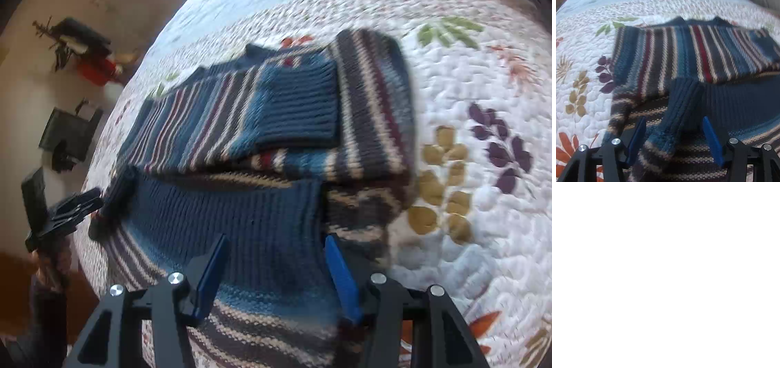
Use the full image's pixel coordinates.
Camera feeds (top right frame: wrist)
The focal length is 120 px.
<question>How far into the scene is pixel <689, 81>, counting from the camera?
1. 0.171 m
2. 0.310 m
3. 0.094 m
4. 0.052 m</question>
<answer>1. 0.171 m</answer>
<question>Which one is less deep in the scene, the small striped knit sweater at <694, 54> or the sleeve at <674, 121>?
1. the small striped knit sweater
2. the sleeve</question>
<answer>2. the sleeve</answer>
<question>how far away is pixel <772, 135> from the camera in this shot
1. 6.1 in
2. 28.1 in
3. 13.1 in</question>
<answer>1. 6.1 in</answer>
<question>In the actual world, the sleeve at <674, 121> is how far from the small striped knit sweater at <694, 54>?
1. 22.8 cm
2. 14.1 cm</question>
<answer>2. 14.1 cm</answer>
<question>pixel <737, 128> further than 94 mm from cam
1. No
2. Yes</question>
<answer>2. Yes</answer>
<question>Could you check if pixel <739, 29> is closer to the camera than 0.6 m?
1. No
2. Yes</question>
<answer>2. Yes</answer>
